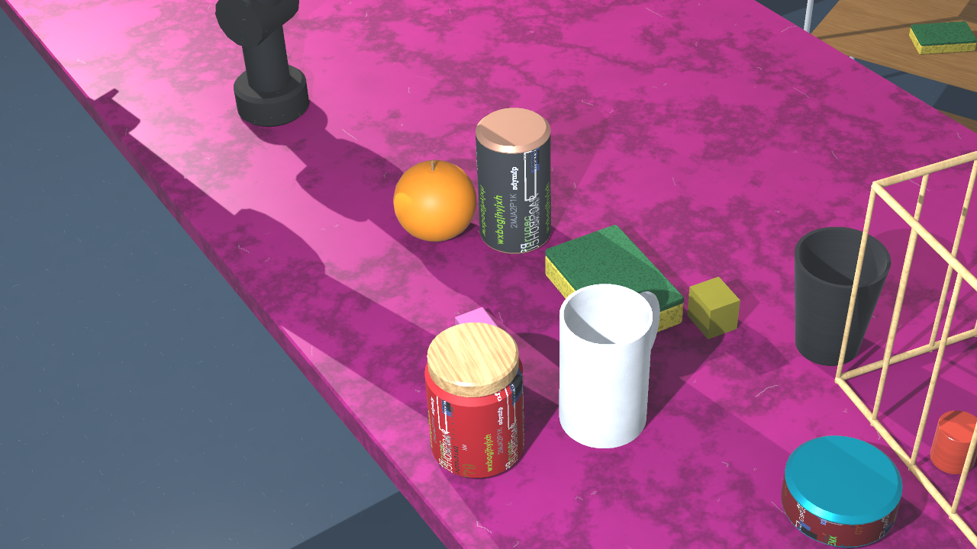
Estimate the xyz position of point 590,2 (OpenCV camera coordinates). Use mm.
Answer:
(118, -314, 1616)

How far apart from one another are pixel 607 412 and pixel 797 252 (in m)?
0.205

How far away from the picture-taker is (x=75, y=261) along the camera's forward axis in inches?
106.80

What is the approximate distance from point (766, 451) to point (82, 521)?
1.446 metres

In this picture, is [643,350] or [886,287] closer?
[643,350]

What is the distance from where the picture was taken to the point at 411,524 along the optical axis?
2.203 meters

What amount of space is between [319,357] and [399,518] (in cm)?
107.0

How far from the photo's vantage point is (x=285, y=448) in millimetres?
2331

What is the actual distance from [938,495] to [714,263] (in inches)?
12.15

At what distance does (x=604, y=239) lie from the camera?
125.0 cm

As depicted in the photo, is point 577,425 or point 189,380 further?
point 189,380

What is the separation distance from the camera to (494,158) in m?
1.213

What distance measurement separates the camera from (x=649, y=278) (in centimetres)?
120.9

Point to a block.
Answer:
(713, 307)

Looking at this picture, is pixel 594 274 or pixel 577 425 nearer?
pixel 577 425

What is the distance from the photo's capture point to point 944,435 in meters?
1.056

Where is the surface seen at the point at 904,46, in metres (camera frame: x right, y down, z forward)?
(0.790, -0.433, 2.663)

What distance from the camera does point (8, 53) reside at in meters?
3.289
